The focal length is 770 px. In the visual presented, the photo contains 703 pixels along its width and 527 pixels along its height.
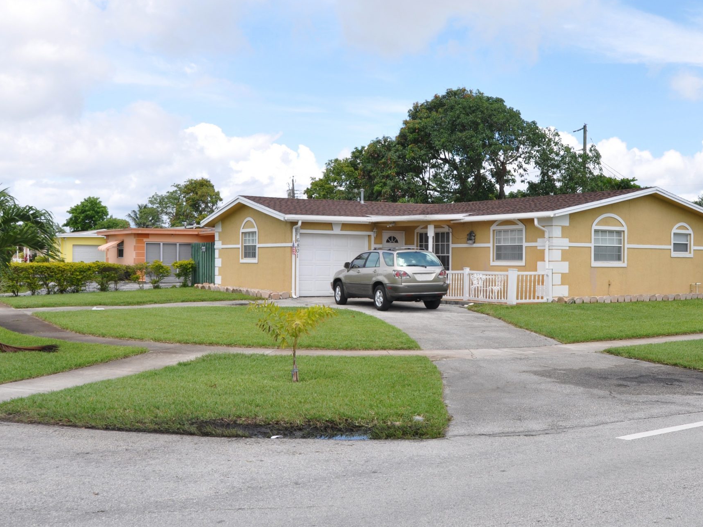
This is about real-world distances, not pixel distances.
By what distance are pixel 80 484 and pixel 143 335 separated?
921 cm

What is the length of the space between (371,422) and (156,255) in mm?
34336

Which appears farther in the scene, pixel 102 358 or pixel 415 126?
pixel 415 126

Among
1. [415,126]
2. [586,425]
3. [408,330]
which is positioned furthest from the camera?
[415,126]

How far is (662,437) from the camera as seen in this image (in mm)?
7277

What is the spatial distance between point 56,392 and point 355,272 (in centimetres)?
1243

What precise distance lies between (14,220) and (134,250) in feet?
91.9

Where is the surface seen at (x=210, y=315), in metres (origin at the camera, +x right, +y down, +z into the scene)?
(-3.38, 1.24, 18.99)

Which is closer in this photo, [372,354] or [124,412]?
[124,412]

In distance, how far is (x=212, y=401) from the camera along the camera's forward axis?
8602 millimetres

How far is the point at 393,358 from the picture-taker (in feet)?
40.6

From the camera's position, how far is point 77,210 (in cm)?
7153

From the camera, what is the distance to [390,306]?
2032cm

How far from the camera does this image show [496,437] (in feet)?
24.5

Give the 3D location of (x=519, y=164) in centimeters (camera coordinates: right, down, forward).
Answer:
(957, -565, 4326)

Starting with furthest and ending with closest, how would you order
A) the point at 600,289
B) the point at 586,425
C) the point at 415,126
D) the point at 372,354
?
1. the point at 415,126
2. the point at 600,289
3. the point at 372,354
4. the point at 586,425

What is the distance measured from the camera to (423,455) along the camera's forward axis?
22.2 feet

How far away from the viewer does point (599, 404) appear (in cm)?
912

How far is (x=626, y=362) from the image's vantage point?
12596 millimetres

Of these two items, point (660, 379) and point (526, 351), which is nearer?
point (660, 379)

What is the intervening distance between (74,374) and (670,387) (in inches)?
324

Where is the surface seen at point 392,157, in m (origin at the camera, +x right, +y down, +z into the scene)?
(2.33, -6.00, 43.65)

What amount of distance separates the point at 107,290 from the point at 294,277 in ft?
28.6
